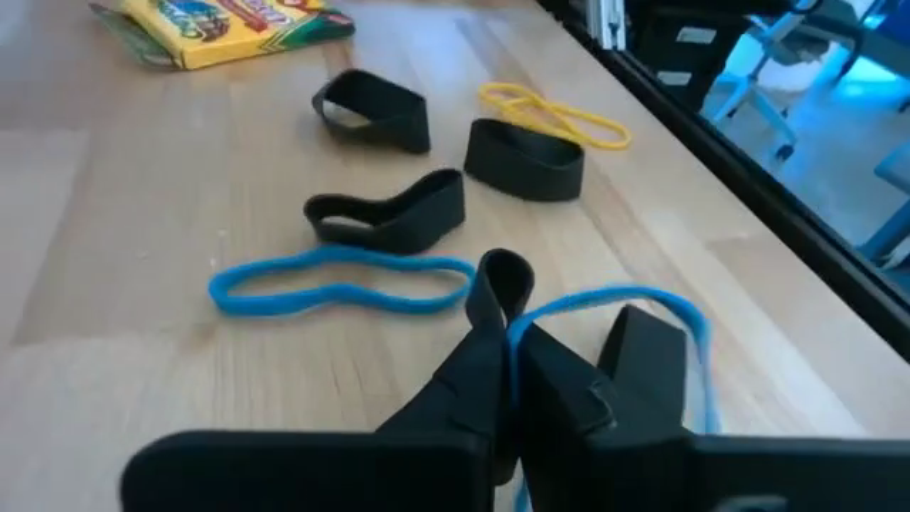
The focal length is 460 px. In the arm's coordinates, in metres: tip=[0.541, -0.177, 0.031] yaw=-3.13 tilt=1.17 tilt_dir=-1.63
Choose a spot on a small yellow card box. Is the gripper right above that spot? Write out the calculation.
Small yellow card box: at (181, 34)
Where the gripper would land: (478, 401)
Error right in the image ≈ -0.146 m
Error up in the image ≈ 0.170 m
Image right, in the arm's axes = (cos(yaw), sin(yaw)) = (cos(-3.13), sin(-3.13)) = (-1.000, -0.012)
Image up, in the arm's axes = (-sin(yaw), cos(yaw)) = (0.012, -1.000)
Move = error right * image right + error up * image up = -0.146 * (-1.000, -0.012) + 0.170 * (0.012, -1.000) = (0.148, -0.168) m
New position = tip + move = (0.541, -0.177) + (0.148, -0.168) = (0.689, -0.345) m
Distance to move = sqrt(0.148^2 + (-0.168)^2) = 0.224 m
Lined up (within 0.02 m)? 0.224 >= 0.02, so no
